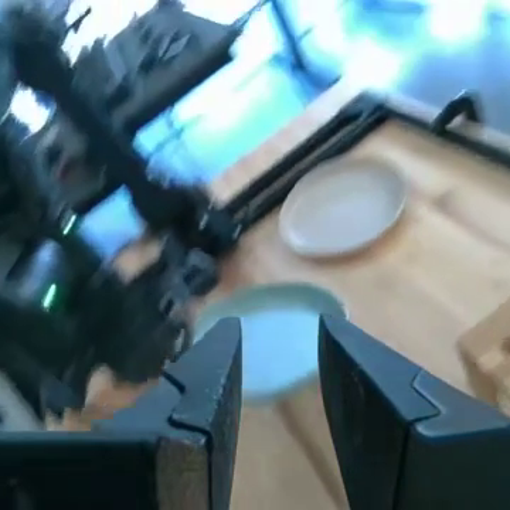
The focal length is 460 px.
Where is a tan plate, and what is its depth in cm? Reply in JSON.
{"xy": [342, 210], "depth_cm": 68.0}
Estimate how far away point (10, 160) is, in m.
0.32
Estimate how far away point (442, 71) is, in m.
2.16
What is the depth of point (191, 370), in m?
0.07
